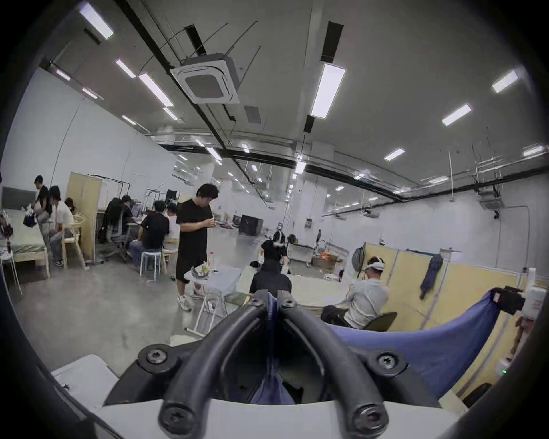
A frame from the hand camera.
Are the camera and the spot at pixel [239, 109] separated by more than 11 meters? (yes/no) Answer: no
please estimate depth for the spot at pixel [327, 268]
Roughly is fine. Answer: Somewhere near 6.2 meters.
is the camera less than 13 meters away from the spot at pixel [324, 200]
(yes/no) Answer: yes
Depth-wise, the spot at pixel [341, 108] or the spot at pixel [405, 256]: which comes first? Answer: I'd say the spot at pixel [405, 256].
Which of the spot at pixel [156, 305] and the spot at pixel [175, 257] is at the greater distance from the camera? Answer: That would be the spot at pixel [175, 257].
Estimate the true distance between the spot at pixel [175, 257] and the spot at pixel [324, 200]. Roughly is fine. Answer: It's about 5.8 meters.
